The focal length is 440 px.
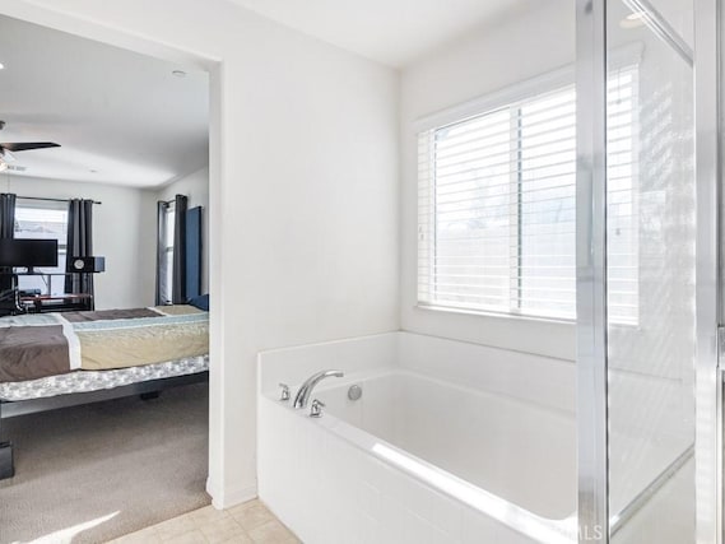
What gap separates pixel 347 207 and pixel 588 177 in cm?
174

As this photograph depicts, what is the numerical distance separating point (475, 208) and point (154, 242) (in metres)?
6.36

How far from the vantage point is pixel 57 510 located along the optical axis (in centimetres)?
205

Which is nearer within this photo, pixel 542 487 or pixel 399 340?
pixel 542 487

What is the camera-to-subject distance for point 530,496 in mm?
2048

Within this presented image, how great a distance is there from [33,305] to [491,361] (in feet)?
19.2

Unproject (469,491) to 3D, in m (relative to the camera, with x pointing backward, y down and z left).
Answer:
(-1.33, 0.65, -0.32)

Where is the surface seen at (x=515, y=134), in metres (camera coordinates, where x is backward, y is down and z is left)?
(-2.32, -0.71, -0.79)

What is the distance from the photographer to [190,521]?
6.49 feet

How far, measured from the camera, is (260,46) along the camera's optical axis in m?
2.20

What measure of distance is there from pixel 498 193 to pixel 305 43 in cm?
132

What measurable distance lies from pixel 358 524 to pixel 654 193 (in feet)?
4.56

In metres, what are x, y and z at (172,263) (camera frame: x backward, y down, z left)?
(-6.36, -0.13, 2.79)

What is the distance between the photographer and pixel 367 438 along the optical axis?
1.69 metres

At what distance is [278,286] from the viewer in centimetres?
230

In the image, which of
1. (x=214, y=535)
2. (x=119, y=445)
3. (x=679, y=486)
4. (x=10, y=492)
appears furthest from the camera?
(x=119, y=445)

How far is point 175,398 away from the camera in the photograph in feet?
12.4

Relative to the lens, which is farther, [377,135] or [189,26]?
[377,135]

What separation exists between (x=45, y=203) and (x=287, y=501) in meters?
6.59

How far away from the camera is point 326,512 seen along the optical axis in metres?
1.73

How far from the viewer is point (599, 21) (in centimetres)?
99

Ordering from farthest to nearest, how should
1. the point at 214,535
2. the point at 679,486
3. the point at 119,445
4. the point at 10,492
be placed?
the point at 119,445 → the point at 10,492 → the point at 214,535 → the point at 679,486

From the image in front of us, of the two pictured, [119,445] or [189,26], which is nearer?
[189,26]
